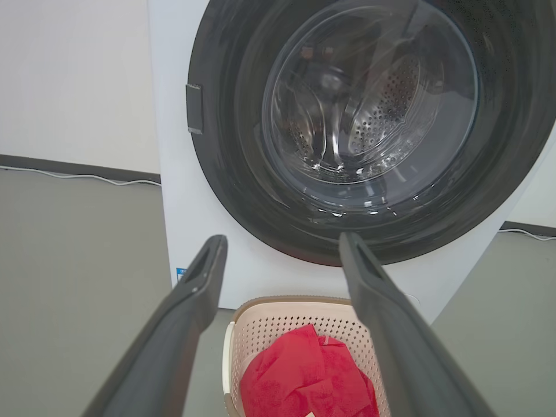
Check whether the distance from the camera to the basket at (288, 324) is below 1300 millimetres. Write 1 for yes and 0 for no.

1

From the camera, how far is the spot at (407, 225)? I need it in mm.

About 478 millimetres

Say how far the spot at (416, 197) is from the basket at (288, 324). I need it in mm.

About 359 millimetres

Tell me how far into the scene the spot at (416, 197) sits, measured from the camera. I need it in mm.

About 471 millimetres

What's the distance from my viewpoint to the spot at (486, 176)? I need it in mm.

About 414 millimetres

